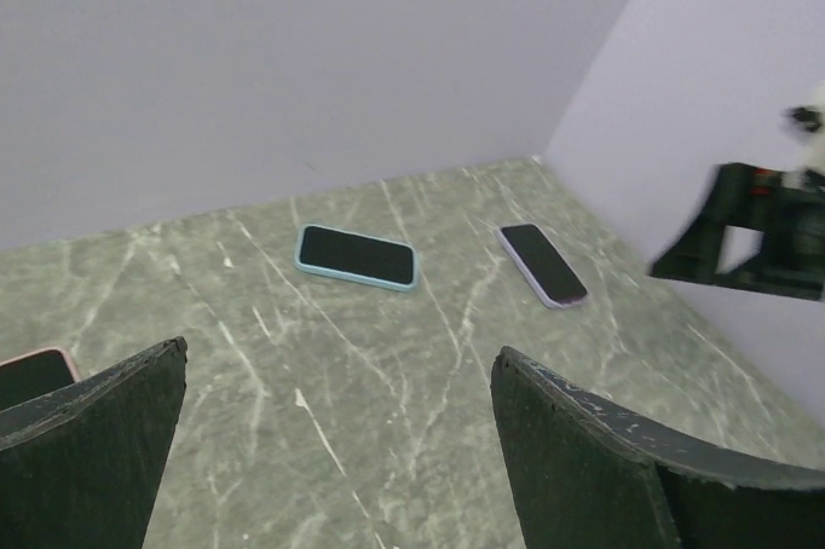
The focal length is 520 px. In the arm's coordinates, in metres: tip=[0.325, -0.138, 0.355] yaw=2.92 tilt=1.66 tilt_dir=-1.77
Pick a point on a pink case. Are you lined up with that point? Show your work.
Pink case: at (26, 377)
Going straight down, the gripper lands: below the image
Offset right in the image ≈ -0.224 m
Offset up in the image ≈ 0.173 m
Image right, in the arm's axes = (cos(yaw), sin(yaw)) = (cos(2.92), sin(2.92)) = (-0.976, 0.220)
Image up, in the arm's axes = (-sin(yaw), cos(yaw)) = (-0.220, -0.976)
Move = offset right × image right + offset up × image up = -0.224 × (-0.976, 0.220) + 0.173 × (-0.220, -0.976) = (0.181, -0.218) m
New position = tip + move = (0.325, -0.138) + (0.181, -0.218) = (0.506, -0.356) m
Distance to move = √(0.181² + (-0.218)²) = 0.283 m
Lined up (within 0.02 m)? 0.283 ≥ 0.02, so no
